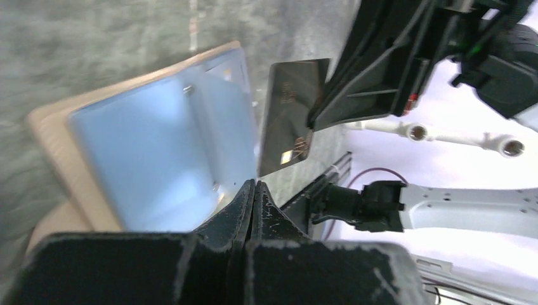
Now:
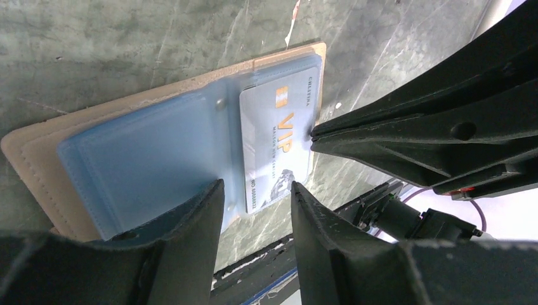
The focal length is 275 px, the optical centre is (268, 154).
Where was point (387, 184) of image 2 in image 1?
[325, 176]
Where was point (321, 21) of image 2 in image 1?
[217, 33]
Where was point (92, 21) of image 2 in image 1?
[18, 41]
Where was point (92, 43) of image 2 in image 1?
[21, 60]
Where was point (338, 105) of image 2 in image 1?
[255, 104]
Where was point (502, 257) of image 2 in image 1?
on the gripper
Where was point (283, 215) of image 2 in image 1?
hidden
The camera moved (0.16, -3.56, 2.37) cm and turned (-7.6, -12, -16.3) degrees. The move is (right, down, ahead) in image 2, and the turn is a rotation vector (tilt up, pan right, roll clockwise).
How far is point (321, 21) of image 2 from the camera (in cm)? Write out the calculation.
In image 1: (217, 33)
Lens distortion: small
Without the rotation = (217, 33) rotated by (7.6, 12, 16.3) degrees = (317, -15)
Parallax in y = -15 - 21 = -36 px
Pixels from centre = -15 - 154 = -169 px
Depth = (focal length * move down - pixels from centre * move ahead) / parallax = (275 * (-3.56) - (-169) * 2.37) / (-36) = (-979 - (-400.53)) / (-36) = -578.47 / (-36) = 16.1 cm
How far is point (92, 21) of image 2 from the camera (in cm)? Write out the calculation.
In image 1: (18, 41)
Lens distortion: small
Without the rotation = (18, 41) rotated by (7.6, 12, 16.3) degrees = (134, -40)
Parallax in y = -40 - 21 = -61 px
Pixels from centre = -40 - 154 = -194 px
Depth = (focal length * move down - pixels from centre * move ahead) / parallax = (275 * (-3.56) - (-194) * 2.37) / (-61) = (-979 - (-459.78)) / (-61) = -519.22 / (-61) = 8.5 cm
